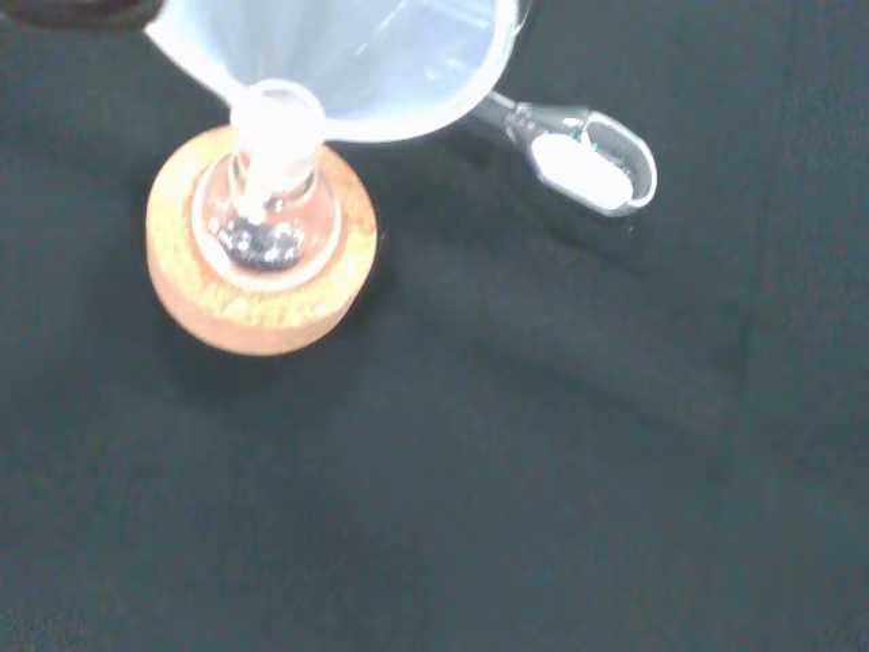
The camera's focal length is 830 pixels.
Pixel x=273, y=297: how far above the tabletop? Relative to the tabletop, the height of pixel x=273, y=297 is 30 millimeters.
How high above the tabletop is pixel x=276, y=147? Relative to the tabletop, the height of pixel x=276, y=147 is 94 millimeters.
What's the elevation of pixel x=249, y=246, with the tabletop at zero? Pixel x=249, y=246 is 40 millimeters above the tabletop.
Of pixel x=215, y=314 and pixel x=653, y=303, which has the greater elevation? The one that's higher is pixel x=215, y=314.
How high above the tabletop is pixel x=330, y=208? Pixel x=330, y=208 is 44 millimeters above the tabletop.
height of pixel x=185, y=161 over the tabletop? Relative to the tabletop, the height of pixel x=185, y=161 is 29 millimeters.
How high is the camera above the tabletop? The lens's height over the tabletop is 299 millimeters.
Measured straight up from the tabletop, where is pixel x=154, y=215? Pixel x=154, y=215 is 27 millimeters above the tabletop.
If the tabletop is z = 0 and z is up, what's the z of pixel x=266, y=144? Pixel x=266, y=144 is 94 millimeters above the tabletop.
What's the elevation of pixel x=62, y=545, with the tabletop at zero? Pixel x=62, y=545 is 0 millimeters above the tabletop.
